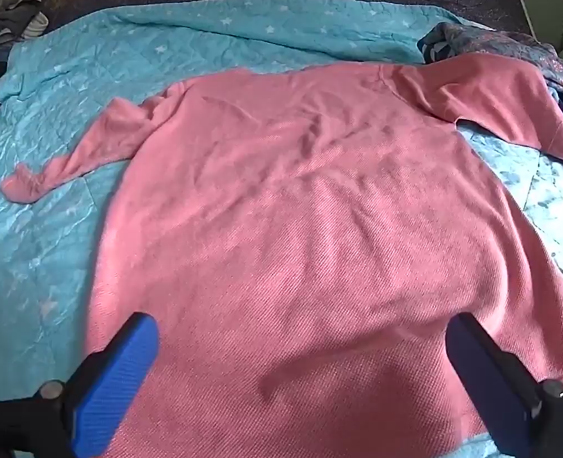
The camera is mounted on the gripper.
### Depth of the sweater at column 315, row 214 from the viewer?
Looks like 26.5 centimeters.

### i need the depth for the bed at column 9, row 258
I'd say 31.1 centimeters.

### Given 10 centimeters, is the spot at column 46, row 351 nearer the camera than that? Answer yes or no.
No.

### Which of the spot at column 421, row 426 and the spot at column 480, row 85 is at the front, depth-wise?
I'd say the spot at column 421, row 426.

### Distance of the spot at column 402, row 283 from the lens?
It's about 21.5 centimeters away.

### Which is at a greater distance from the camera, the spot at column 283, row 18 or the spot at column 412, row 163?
The farther one is the spot at column 283, row 18.

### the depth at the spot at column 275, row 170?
Depth: 30.7 centimeters.

